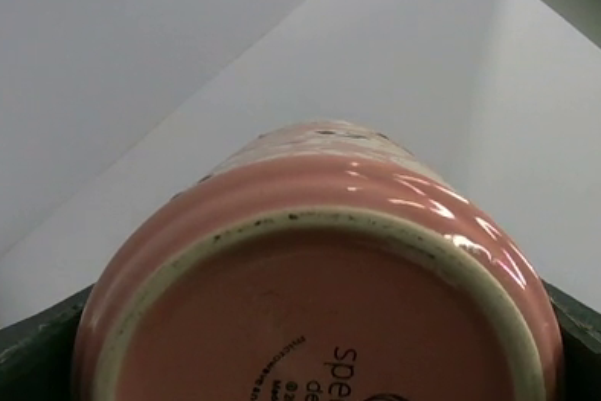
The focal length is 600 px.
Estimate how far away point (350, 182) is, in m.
0.093
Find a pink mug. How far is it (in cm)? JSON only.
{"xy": [319, 348], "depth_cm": 9.6}
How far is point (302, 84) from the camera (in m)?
0.924
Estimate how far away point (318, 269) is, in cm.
9.2
